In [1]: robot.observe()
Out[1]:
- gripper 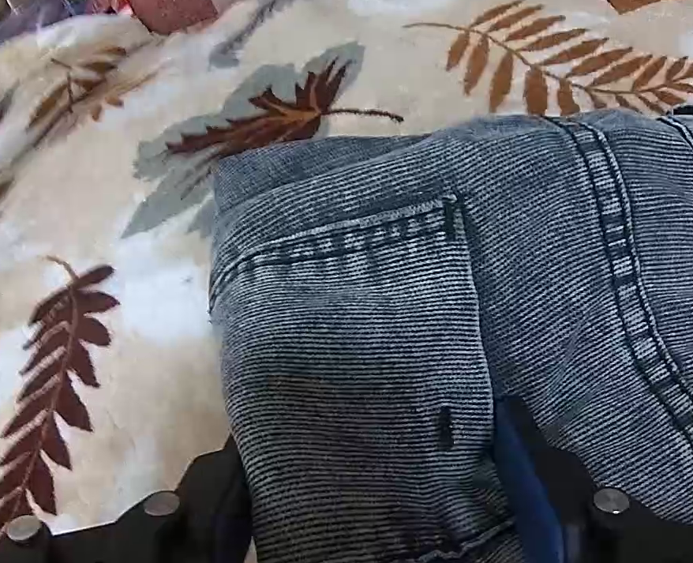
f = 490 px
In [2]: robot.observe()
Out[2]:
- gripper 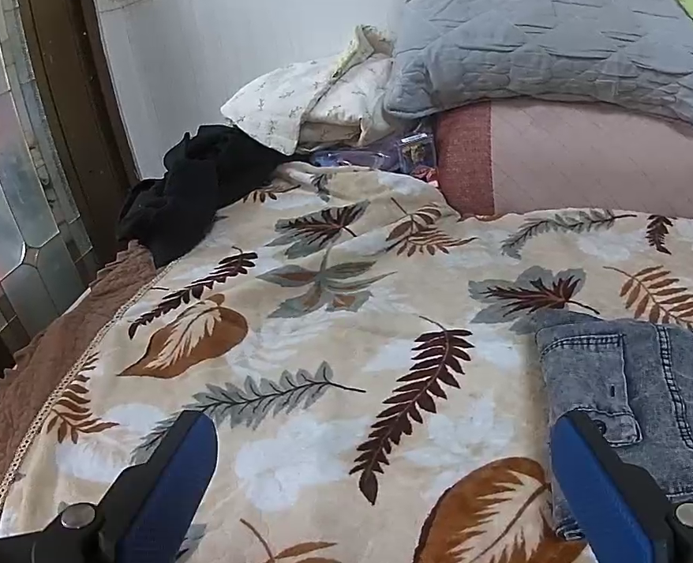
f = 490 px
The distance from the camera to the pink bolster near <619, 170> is 26 in.
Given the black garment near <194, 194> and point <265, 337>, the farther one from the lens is the black garment near <194, 194>.
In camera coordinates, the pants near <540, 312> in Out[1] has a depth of 4 in.
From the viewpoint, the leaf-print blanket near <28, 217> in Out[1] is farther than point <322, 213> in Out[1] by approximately 6 in.
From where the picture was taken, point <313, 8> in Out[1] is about 13 in away.
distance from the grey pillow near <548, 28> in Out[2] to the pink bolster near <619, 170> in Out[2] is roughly 10 in
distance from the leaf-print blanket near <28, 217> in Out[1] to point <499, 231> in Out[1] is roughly 12 in
